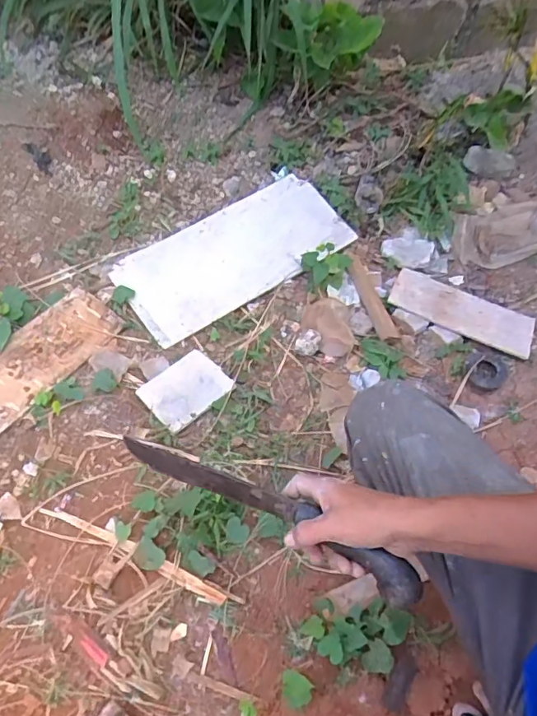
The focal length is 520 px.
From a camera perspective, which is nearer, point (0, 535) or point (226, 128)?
point (0, 535)

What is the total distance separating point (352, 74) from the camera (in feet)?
4.747

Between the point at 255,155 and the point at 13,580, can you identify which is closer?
the point at 13,580

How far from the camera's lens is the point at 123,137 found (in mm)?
1267

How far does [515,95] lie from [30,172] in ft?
4.104

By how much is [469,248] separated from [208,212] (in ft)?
2.112

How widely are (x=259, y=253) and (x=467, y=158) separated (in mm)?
690

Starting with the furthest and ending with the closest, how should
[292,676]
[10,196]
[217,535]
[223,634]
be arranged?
[10,196], [217,535], [223,634], [292,676]

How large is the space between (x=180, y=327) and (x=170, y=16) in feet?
2.638

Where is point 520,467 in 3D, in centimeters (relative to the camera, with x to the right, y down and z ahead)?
(46.2, 20.0, 95.8)

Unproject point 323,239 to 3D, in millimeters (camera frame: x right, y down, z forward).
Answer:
(130, -280, 1243)

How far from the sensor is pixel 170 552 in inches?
33.46

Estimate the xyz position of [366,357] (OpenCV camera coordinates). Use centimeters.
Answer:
(20.4, -0.1, 108.8)

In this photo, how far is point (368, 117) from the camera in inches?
55.93

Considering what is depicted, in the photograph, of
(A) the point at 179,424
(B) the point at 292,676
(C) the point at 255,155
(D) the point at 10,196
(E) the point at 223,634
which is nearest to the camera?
(B) the point at 292,676

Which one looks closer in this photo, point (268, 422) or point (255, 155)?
point (268, 422)

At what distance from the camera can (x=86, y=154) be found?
4.104 feet

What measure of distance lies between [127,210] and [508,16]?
4.053 feet

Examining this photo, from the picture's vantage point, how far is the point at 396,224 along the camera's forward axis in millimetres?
1315

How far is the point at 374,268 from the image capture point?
4.048 ft

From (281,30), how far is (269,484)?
1007 millimetres

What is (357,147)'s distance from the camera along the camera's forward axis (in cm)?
138.3

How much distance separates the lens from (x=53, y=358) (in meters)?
1.001
